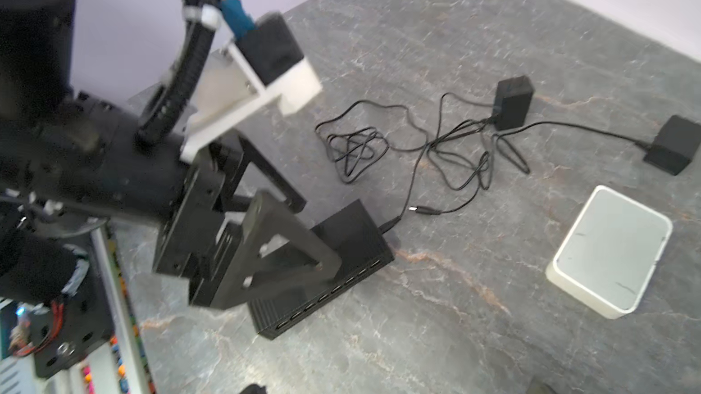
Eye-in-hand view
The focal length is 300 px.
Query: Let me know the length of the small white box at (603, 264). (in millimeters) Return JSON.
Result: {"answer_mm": 107}
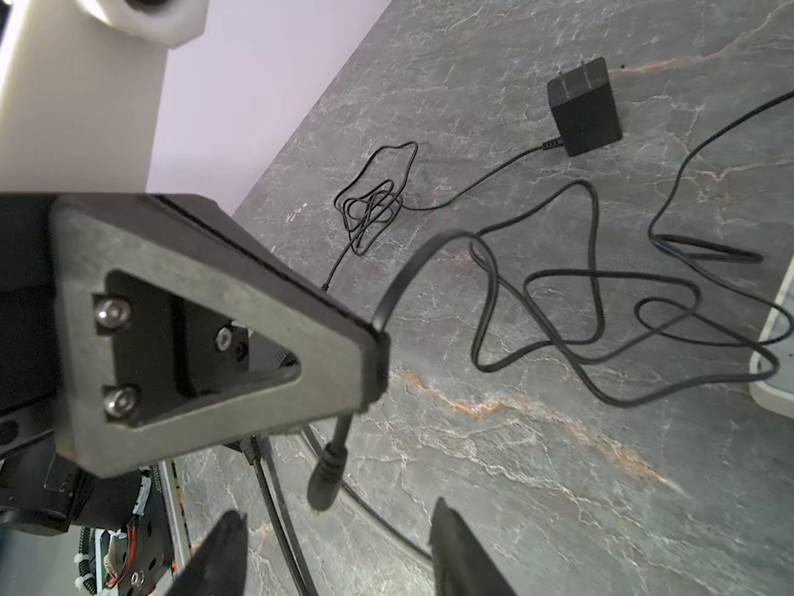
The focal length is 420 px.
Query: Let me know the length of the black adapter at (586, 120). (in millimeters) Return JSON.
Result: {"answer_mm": 53}
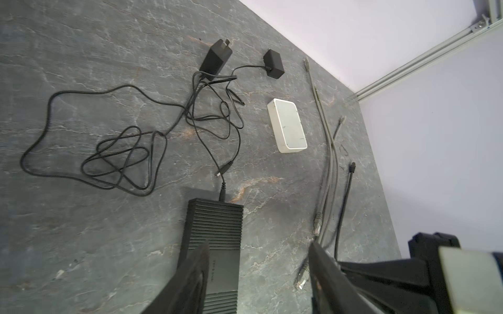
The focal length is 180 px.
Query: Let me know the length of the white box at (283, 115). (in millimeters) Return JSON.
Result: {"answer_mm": 109}
